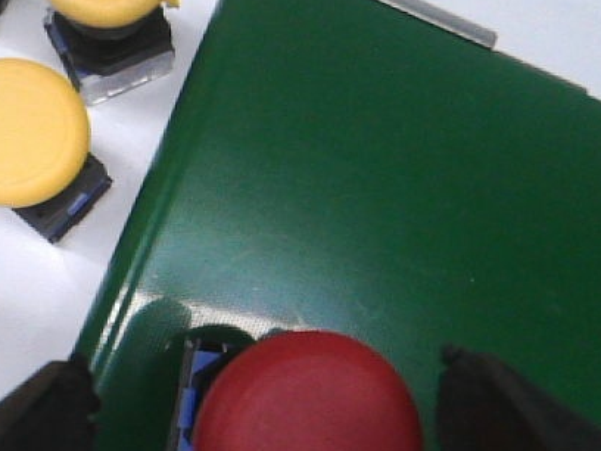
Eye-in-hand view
The depth at the surface at (268,379) is 4.2 inches.
Between the surface at (503,439) and the surface at (153,195), the more distant from the lens is the surface at (153,195).
The surface at (533,148) is at a depth of 8.5 inches.
In this image, the depth of the surface at (452,61) is roughly 8.4 inches.
The depth at the surface at (30,273) is 9.6 inches.
The camera sees the surface at (217,324) at a depth of 7.4 inches.
Taking depth into account, the surface at (533,148) and the surface at (503,439) are 5.2 inches apart.
